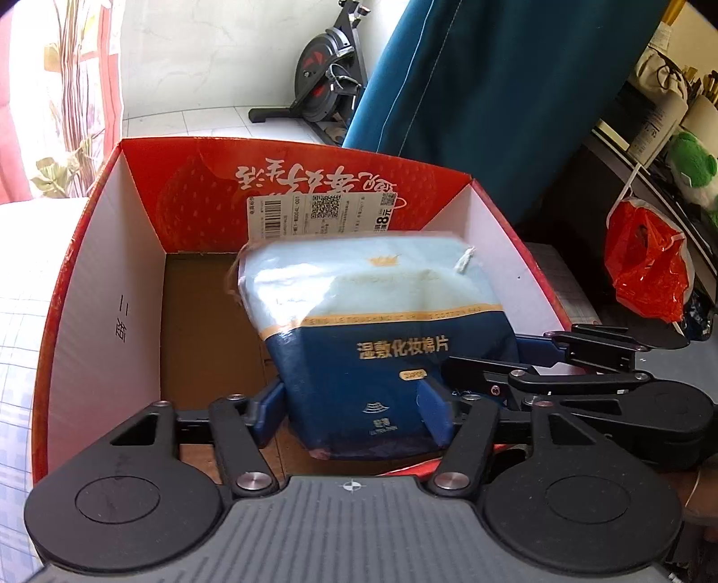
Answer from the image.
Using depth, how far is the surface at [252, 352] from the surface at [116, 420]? It comes to 12.5 cm.
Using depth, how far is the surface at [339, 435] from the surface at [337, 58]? It comes to 145.7 cm.
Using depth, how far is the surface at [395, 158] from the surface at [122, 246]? It comes to 21.5 cm.
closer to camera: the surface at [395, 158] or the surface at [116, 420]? The surface at [116, 420] is in front.
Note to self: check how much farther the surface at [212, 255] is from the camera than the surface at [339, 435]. by 13.4 cm
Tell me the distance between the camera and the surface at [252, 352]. It's 24.5 cm away.
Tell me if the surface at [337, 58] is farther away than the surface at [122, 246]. Yep.
